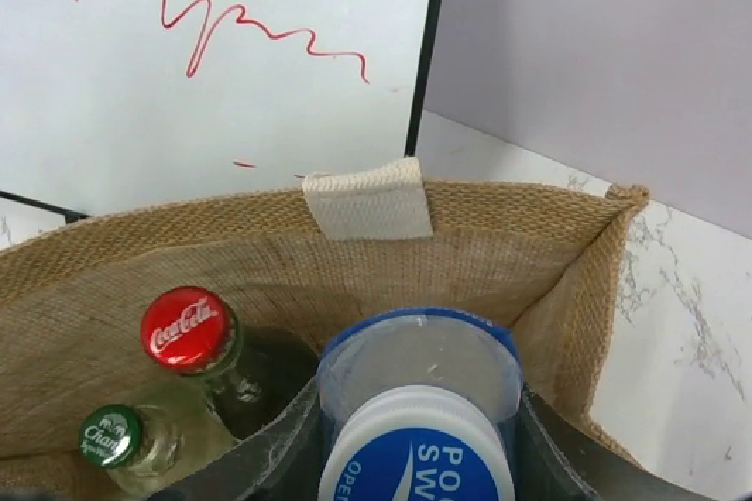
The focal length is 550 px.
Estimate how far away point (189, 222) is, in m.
0.184
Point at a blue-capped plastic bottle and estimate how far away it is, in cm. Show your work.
Location: (419, 384)
Opposite edges: (330, 455), (505, 455)
Span in the image = 505 - 330 = 175 px
Real span: about 3.2 cm
Depth = focal length * real span / span in the image = 550 * 3.2 / 175 = 10.1 cm
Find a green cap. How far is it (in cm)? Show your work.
Location: (112, 429)
Opposite edges: (79, 436), (141, 436)
Span in the image = 141 - 79 = 62 px
Real span: about 2.6 cm
Depth = focal length * real span / span in the image = 550 * 2.6 / 62 = 23.1 cm
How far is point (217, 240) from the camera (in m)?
0.199
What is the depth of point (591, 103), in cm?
39.0
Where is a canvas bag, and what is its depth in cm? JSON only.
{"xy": [315, 257], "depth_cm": 22.0}
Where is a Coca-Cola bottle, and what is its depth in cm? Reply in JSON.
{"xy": [253, 370], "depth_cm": 20.9}
